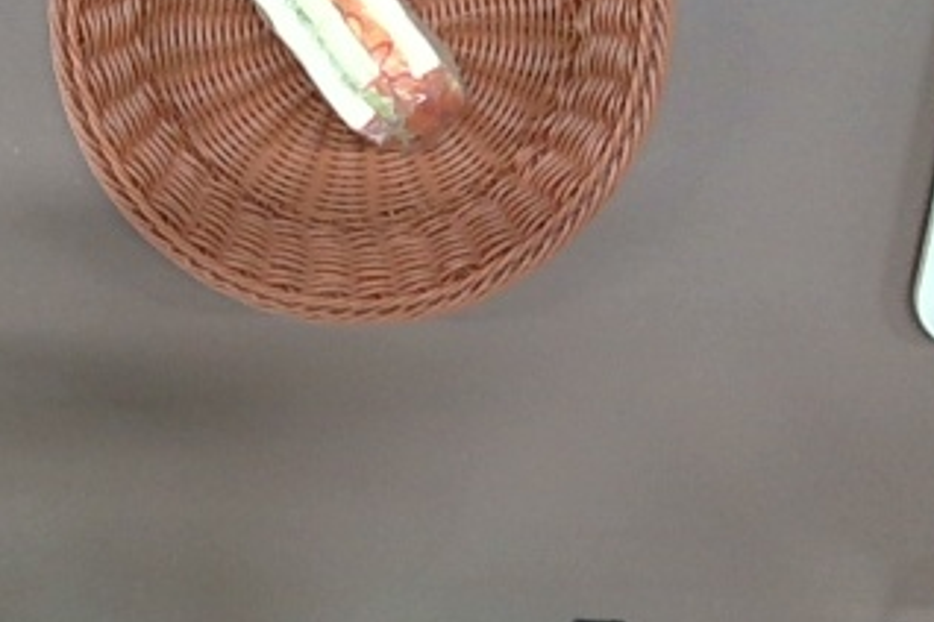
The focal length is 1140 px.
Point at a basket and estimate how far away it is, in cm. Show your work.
Location: (174, 171)
Endpoints: (48, 7), (671, 7)
Apparent size = 671 - 48 = 623 px
Actual size ~ 29.2 cm
Distance from the camera = focal length * actual size / apparent size = 1140 * 29.2 / 623 = 53.4 cm
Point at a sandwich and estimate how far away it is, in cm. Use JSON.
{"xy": [339, 4], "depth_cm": 49.1}
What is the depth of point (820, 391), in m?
0.65
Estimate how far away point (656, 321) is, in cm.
63.9
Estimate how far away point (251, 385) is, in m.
0.65
